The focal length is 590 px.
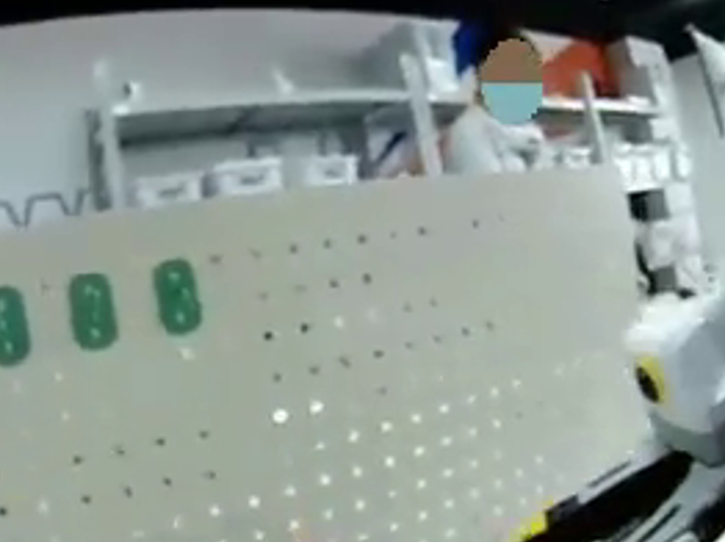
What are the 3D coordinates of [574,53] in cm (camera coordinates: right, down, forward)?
(186.3, -174.5, 445.9)

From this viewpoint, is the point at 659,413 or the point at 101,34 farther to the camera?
the point at 101,34

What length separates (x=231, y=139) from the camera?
9.548ft

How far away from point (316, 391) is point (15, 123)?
2711mm

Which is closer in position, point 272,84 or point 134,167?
point 134,167

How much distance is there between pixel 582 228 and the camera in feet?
1.692

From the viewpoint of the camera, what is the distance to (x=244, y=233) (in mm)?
357

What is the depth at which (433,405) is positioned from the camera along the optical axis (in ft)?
1.382

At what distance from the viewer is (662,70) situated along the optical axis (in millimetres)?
4564

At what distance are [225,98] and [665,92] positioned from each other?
3.913m

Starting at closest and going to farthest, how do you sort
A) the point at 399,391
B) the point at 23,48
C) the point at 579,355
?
the point at 399,391 < the point at 579,355 < the point at 23,48

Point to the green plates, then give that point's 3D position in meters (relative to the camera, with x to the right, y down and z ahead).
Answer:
(92, 308), at (-0.152, 0.021, 0.308)

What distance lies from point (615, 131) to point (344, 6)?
2.392 metres

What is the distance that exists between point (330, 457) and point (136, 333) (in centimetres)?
15.4

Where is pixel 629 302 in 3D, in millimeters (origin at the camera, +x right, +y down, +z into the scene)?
(274, 29, 550)

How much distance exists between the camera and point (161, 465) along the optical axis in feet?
1.062

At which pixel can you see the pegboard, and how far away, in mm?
[233,441], 347 mm

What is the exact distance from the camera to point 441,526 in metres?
0.425

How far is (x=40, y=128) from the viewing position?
2.470 metres
